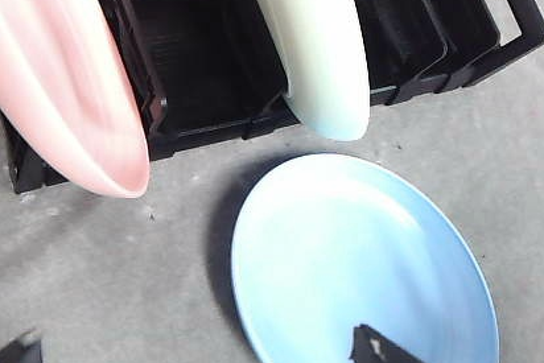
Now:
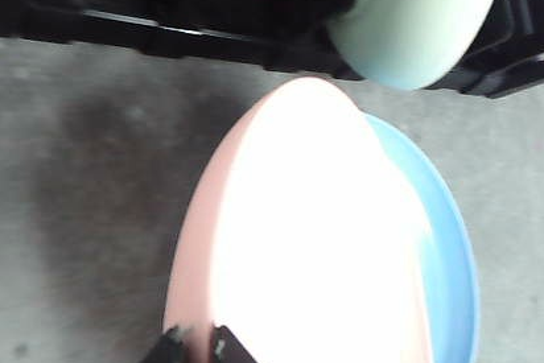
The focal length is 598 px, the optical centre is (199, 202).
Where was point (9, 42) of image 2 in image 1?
[39, 192]
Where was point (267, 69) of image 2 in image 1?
[245, 139]
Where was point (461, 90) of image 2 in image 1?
[434, 91]
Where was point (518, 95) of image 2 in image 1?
[498, 73]
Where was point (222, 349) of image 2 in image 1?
on the gripper
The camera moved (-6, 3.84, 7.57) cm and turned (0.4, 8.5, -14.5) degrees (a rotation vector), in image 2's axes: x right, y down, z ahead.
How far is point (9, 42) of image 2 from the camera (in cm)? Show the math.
In image 1: (39, 192)
Lens distortion: small
Without the rotation = (39, 192) rotated by (-0.4, -8.5, 14.5) degrees = (-52, 142)
Disparity in y = 142 - 42 = 100 px
Pixels from centre = 142 - 202 = -60 px
Depth = (focal length * move down - pixels from centre * move ahead) / disparity = (598 * 3.84 - (-60) * 7.57) / 100 = (2296.32 - (-454.2)) / 100 = 2750.52 / 100 = 27.5 cm
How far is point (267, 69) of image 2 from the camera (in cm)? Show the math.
In image 1: (245, 139)
Lens distortion: small
Without the rotation = (245, 139) rotated by (-0.4, -8.5, 14.5) degrees = (171, 146)
Disparity in x = 171 - 267 = -96 px
Pixels from centre = 171 - 199 = -28 px
Depth = (focal length * move right - pixels from centre * move ahead) / disparity = (598 * (-6) - (-28) * 7.57) / (-96) = (-3588 - (-211.96)) / (-96) = -3376.04 / (-96) = 35.2 cm
